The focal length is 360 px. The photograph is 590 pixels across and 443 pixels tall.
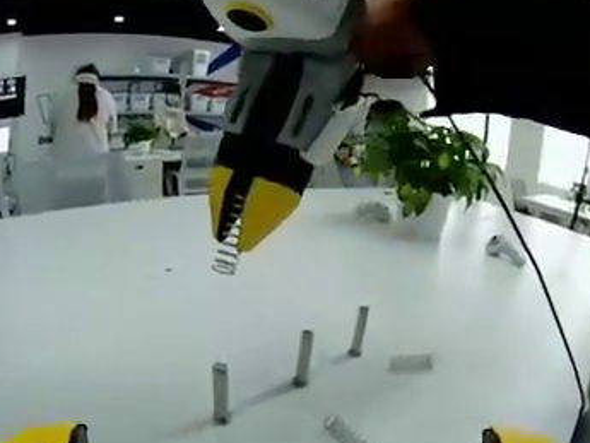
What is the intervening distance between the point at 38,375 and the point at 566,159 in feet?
18.43

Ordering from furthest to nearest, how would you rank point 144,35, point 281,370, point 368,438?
point 144,35 > point 281,370 > point 368,438

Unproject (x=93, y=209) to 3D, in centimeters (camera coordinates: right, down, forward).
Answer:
(-59.6, -5.0, 95.8)

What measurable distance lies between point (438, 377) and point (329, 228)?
1.993 feet

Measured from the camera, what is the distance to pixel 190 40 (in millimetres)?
5165

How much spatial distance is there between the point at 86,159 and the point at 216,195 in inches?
47.29

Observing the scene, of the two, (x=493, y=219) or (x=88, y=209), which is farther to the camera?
(x=493, y=219)

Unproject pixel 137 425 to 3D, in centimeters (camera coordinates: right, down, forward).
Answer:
(-13.2, 16.6, 24.6)

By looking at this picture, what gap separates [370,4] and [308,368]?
308 millimetres

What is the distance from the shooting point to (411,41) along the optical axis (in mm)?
228

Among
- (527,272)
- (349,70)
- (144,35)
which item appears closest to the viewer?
(349,70)

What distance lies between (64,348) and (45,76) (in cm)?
548.5

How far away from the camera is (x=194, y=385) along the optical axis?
30.8 cm

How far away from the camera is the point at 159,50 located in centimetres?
492.5

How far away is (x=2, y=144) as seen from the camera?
231.2 centimetres

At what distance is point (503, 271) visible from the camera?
28.90 inches

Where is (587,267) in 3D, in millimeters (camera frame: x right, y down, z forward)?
(909, 109, 849)

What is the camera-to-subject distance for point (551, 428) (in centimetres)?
25.4

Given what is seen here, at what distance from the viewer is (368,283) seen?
59.4cm

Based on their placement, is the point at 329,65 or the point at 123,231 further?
the point at 123,231

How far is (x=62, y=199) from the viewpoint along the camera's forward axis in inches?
41.20

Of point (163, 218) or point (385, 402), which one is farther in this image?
point (163, 218)

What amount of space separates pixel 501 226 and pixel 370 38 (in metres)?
1.32
